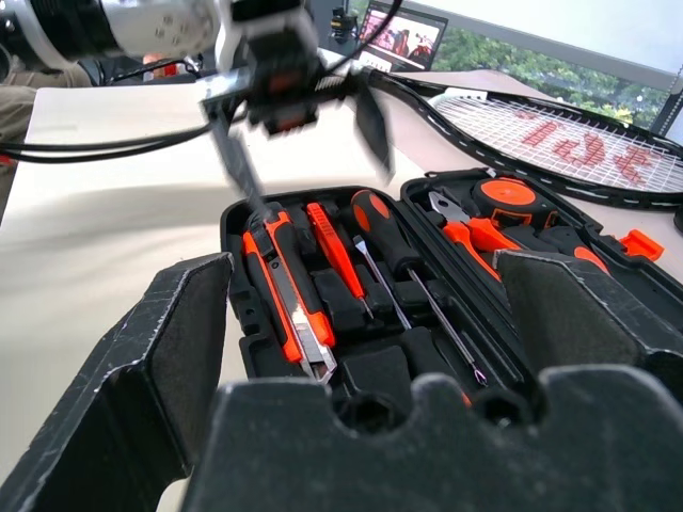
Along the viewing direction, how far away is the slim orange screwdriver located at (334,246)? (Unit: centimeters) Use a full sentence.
The depth of the slim orange screwdriver located at (334,246) is 28.5 centimeters.
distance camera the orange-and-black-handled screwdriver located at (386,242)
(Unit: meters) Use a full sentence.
The orange-and-black-handled screwdriver located at (386,242) has a depth from the camera of 0.298 meters.
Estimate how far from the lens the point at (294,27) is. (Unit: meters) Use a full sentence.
Measured from the camera, the point at (294,27) is 0.253 meters away.
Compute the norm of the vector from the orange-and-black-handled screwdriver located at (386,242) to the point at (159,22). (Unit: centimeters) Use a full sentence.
The actual distance between the orange-and-black-handled screwdriver located at (386,242) and the point at (159,22) is close to 21.6 centimeters.
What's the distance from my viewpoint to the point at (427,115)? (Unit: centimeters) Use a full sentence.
The point at (427,115) has a depth from the camera of 57.9 centimeters.
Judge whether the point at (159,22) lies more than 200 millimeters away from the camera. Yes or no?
Yes.
